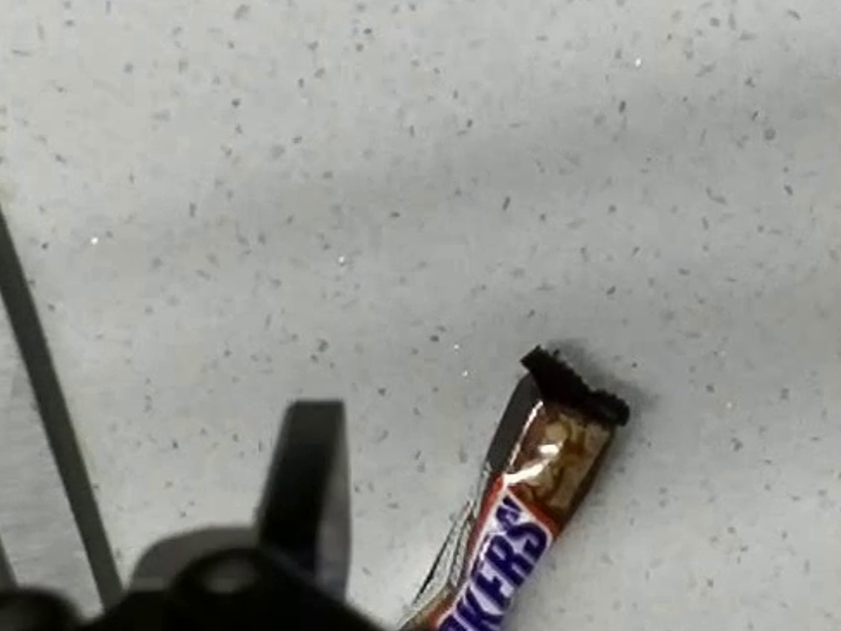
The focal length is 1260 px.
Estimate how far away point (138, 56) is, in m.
0.32
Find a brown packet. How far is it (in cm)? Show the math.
Location: (564, 419)
Edges: (476, 491), (563, 530)
Size in pixels = sqrt((563 - 476)**2 + (530 - 491)**2) = 95 px
Real size ~ 2.6 cm
Depth = focal length * real size / size in pixels = 1260 * 2.6 / 95 = 34.5 cm
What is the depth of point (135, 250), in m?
0.34
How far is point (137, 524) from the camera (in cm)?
36.5
